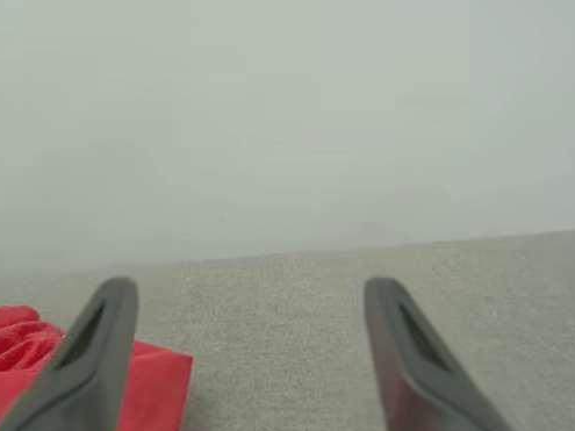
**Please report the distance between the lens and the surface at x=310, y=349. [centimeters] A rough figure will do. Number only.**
31

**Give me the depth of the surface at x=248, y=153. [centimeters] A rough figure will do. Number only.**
58

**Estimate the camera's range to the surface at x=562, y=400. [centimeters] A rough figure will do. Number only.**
26

